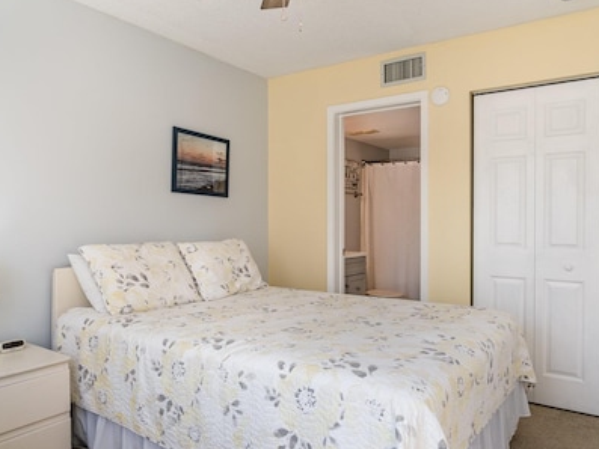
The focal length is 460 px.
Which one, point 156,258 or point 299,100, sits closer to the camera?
point 156,258

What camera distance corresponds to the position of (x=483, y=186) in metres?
3.23

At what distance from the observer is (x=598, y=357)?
285cm

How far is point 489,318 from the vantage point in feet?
7.44

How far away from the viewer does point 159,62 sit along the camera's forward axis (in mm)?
3199

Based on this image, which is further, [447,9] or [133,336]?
[447,9]

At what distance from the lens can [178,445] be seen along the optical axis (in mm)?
1846

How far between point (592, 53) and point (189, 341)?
2.87 m

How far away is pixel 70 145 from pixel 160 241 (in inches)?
33.4

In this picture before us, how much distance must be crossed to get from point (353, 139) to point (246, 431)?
4.70 meters

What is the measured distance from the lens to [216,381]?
5.68 feet

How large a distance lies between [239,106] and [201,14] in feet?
3.56

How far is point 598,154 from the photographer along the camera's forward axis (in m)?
2.84

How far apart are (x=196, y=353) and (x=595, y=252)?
2514 millimetres

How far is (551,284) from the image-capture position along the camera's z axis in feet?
9.87

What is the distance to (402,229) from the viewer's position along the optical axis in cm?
563

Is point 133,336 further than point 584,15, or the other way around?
point 584,15

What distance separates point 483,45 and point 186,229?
2475mm

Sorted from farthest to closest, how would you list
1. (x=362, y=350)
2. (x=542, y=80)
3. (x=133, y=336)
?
1. (x=542, y=80)
2. (x=133, y=336)
3. (x=362, y=350)

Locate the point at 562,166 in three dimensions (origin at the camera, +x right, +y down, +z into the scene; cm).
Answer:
(170, -38, 296)

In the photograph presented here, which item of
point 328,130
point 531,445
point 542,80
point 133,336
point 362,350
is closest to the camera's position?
point 362,350

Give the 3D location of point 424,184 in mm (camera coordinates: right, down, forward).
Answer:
(934, -299, 3416)

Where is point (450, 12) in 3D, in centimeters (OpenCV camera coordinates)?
(94, -132, 285)
